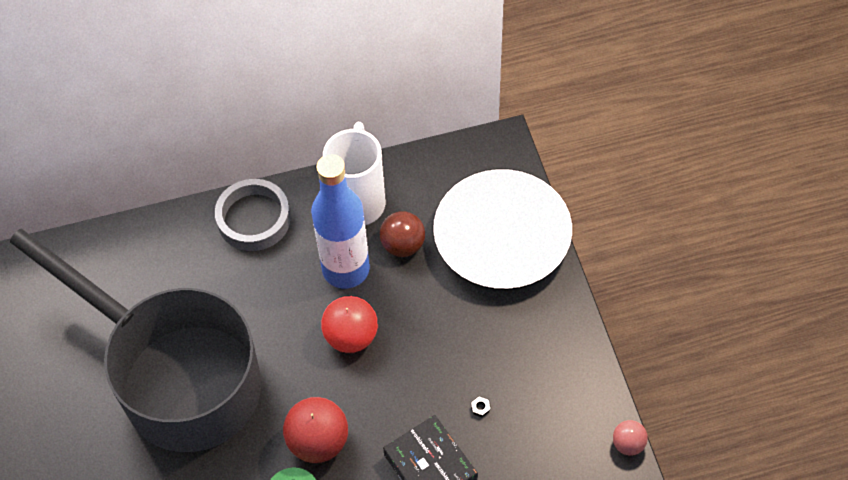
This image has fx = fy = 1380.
Question: From where this photo was taken, how far away is the bowl near (x=502, y=228)? A rough figure will do. Spell it out.
Answer: Six feet.

Question: If I'm looking through this camera, how far away is the ball near (x=630, y=437)? A rough figure will do. Spell it out.
Answer: Five feet.

Question: how far away is the ball near (x=630, y=437) from the pot near (x=171, y=358)
A rough figure will do. Spell it out.
Answer: Two feet.

Question: Give the depth of the pot near (x=171, y=358) relative to the camera. A rough figure will do. Spell it out.
Answer: Six feet.

Question: Need depth of the spot at pixel (x=211, y=306) from the camera. A rough figure will do. Spell it out.
Answer: Five feet.

